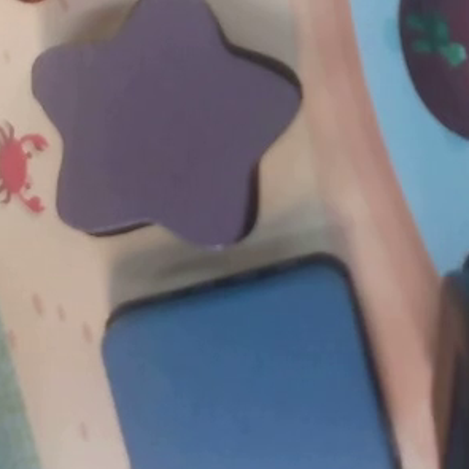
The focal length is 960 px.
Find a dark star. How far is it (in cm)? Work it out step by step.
Location: (159, 123)
Endpoints: (35, 98), (290, 123)
Span in the image = √((290 − 35)² + (123 − 98)²) = 256 px
Real span ≈ 3.3 cm
Depth = focal length × real span / span in the image = 960 × 3.3 / 256 = 12.4 cm
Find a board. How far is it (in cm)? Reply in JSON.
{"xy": [353, 70], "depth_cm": 12.9}
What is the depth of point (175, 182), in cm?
12.4
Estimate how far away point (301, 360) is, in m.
0.125
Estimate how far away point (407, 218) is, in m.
0.129
